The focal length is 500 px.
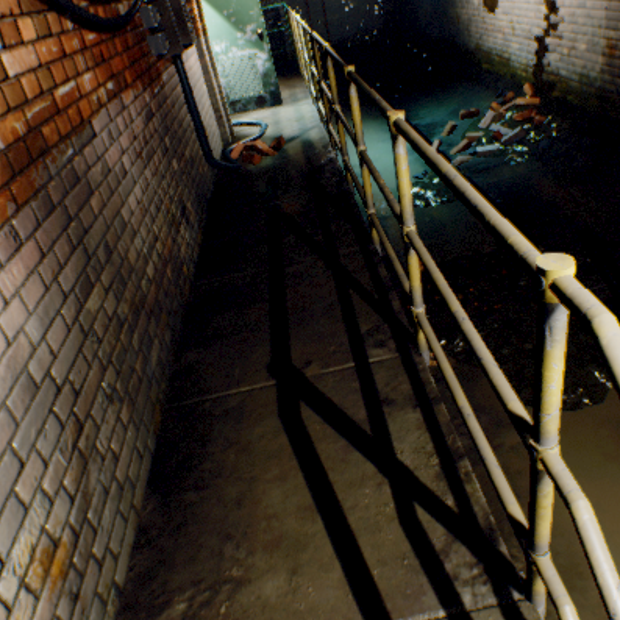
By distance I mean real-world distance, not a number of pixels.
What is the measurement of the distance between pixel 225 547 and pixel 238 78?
24.7 ft

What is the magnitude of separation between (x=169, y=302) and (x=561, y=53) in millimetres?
6051

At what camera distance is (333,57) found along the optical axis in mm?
3514

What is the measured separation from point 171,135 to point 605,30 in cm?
483

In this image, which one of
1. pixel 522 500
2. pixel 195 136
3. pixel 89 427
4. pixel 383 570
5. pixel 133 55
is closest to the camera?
pixel 383 570

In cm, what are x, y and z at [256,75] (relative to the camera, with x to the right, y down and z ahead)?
(-83, -376, 782)

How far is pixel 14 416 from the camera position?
153cm

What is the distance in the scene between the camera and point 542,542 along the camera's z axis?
55.3 inches

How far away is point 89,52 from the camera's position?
258 cm

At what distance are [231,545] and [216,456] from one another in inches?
18.1

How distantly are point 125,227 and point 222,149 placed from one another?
14.3 ft

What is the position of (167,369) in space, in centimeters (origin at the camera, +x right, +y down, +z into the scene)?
(-80, 33, 289)

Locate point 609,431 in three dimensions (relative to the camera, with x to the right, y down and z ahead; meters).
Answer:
(1.91, 0.76, 3.14)

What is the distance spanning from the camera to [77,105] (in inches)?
91.5

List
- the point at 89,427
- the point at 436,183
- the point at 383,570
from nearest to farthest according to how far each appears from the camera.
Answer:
the point at 383,570, the point at 89,427, the point at 436,183

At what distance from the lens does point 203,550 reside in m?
2.01

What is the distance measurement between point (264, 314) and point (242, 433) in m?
0.97

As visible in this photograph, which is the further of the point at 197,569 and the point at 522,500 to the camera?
the point at 522,500

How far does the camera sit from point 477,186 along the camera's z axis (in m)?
6.22

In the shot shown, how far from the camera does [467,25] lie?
890cm

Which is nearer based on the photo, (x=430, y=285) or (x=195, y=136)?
(x=430, y=285)

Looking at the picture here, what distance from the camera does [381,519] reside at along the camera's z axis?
6.39 feet

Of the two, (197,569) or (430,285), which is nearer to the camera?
(197,569)
